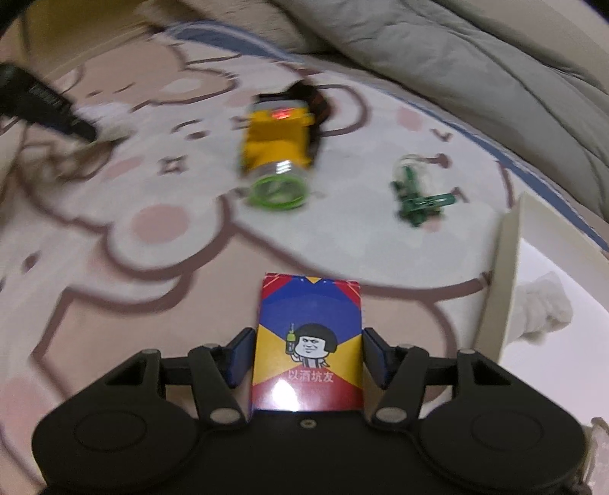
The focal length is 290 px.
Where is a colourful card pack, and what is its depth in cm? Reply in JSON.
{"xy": [307, 361], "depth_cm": 11.9}
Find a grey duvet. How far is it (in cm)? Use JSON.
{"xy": [464, 76], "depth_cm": 35.5}
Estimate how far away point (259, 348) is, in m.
0.121
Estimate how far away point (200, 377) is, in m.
0.072
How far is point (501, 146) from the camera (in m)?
0.378
